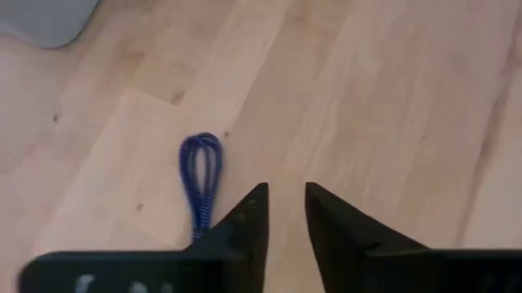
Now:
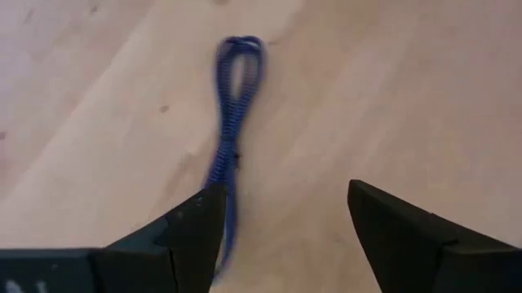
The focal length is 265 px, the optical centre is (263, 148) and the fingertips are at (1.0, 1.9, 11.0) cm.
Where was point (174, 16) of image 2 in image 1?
[135, 120]
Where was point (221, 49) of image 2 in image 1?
[182, 147]
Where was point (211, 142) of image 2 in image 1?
[187, 234]
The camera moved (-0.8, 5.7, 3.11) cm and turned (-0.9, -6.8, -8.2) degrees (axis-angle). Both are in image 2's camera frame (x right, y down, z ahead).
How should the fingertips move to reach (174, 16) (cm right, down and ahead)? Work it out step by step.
Match in image 1: (135, 120)
Lens distortion: small
Corrected for the turn = (135, 120) rotated by (0.9, 6.8, 8.2) degrees = (177, 102)
Disparity in y = 102 - 16 = 86 px
Pixels from centre = 102 - 148 = -46 px
Depth = (focal length * move down - pixels from centre * move ahead) / disparity = (265 * 5.7 - (-46) * 3.11) / 86 = (1510.5 - (-143.06)) / 86 = 1653.56 / 86 = 19.2 cm
Right of the camera = (x - centre x) * depth / focal length = (174 - 263) * 19.2 / 265 = -6.4 cm
Down from the camera = (y - centre y) * depth / focal length = (16 - 148) * 19.2 / 265 = -9.6 cm
From the fingertips = (right, down, depth) - fingertips = (-6.4, -9.6, 19.2) - (1.0, 1.9, 11.0) = (-7.4, -11.5, 8.2) cm
Between the fingers? no
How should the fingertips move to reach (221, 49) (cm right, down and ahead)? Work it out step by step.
Match in image 1: (182, 147)
Lens distortion: small
Corrected for the turn = (182, 147) rotated by (0.9, 6.8, 8.2) degrees = (216, 134)
Disparity in y = 134 - 49 = 85 px
Pixels from centre = 134 - 148 = -14 px
Depth = (focal length * move down - pixels from centre * move ahead) / disparity = (265 * 5.7 - (-14) * 3.11) / 85 = (1510.5 - (-43.54)) / 85 = 1554.04 / 85 = 18.3 cm
Right of the camera = (x - centre x) * depth / focal length = (221 - 263) * 18.3 / 265 = -2.9 cm
Down from the camera = (y - centre y) * depth / focal length = (49 - 148) * 18.3 / 265 = -6.8 cm
From the fingertips = (right, down, depth) - fingertips = (-2.9, -6.8, 18.3) - (1.0, 1.9, 11.0) = (-3.9, -8.7, 7.3) cm
Between the fingers? no
